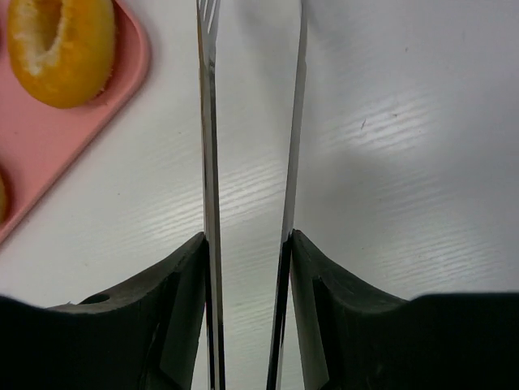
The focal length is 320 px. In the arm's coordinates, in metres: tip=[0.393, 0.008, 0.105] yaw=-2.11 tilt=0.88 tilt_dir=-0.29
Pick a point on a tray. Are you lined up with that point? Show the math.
Tray: at (42, 137)
Spot straight below the gripper: (285, 222)
Offset right in the picture ≈ -0.205 m
Offset up in the picture ≈ 0.067 m
Picture right, in the arm's axes = (cos(yaw), sin(yaw)) = (cos(-2.11), sin(-2.11)) = (-0.513, -0.858)
Picture up, in the arm's axes = (-sin(yaw), cos(yaw)) = (0.858, -0.513)
Move = offset right × picture right + offset up × picture up = -0.205 × (-0.513, -0.858) + 0.067 × (0.858, -0.513) = (0.163, 0.142) m
Goal = tip + move = (0.393, 0.008) + (0.163, 0.142) = (0.556, 0.150) m
Distance to move = √(0.163² + 0.142²) = 0.216 m
Lined up (within 0.02 m)? 0.216 ≥ 0.02, so no
